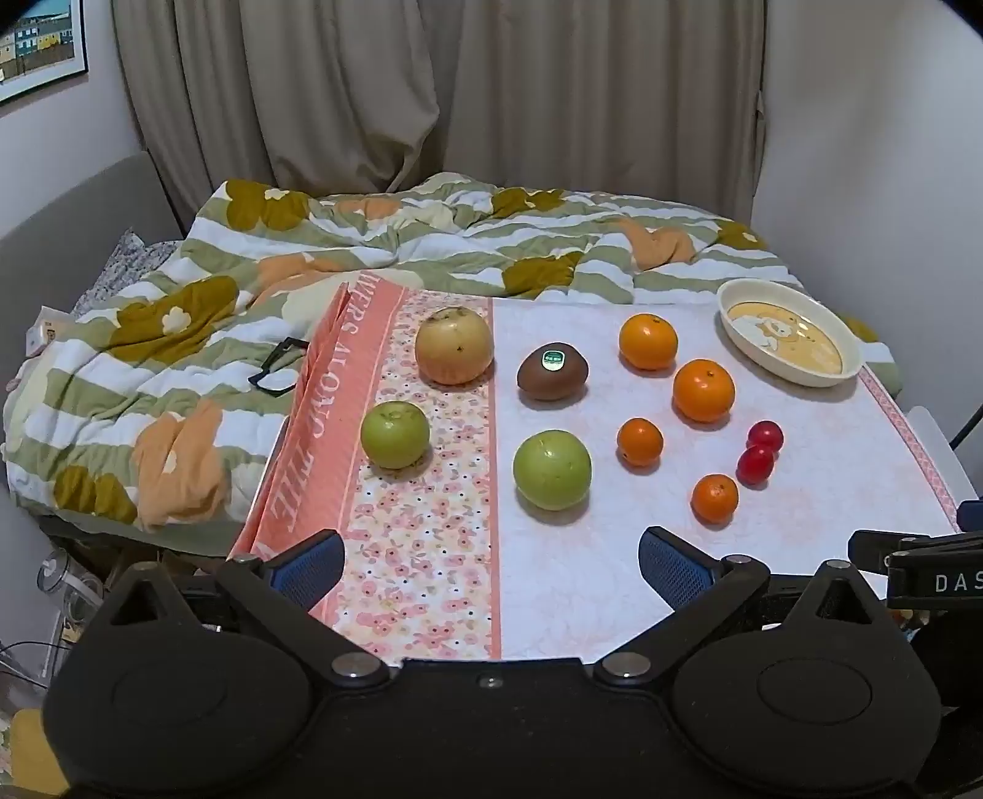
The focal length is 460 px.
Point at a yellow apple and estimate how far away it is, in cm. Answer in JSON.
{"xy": [453, 345], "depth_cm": 39.5}
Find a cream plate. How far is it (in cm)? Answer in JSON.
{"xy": [850, 345], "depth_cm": 44.0}
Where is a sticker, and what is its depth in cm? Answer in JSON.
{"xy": [553, 359], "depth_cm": 38.9}
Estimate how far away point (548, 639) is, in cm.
26.5
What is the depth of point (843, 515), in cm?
31.1
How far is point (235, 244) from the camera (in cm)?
97.2
